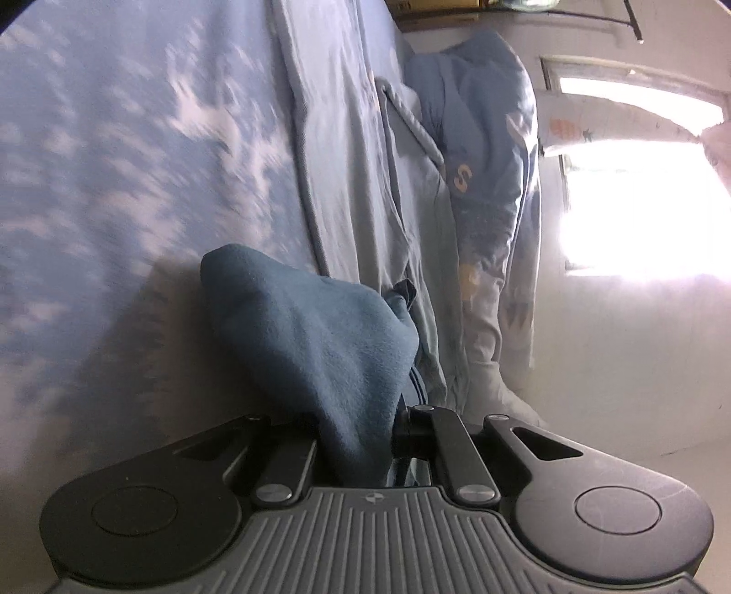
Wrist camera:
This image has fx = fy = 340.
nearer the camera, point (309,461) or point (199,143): point (309,461)
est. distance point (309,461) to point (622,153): 1.60 metres
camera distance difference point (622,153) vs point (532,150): 0.21 metres
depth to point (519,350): 1.01 metres
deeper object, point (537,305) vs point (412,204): point (537,305)
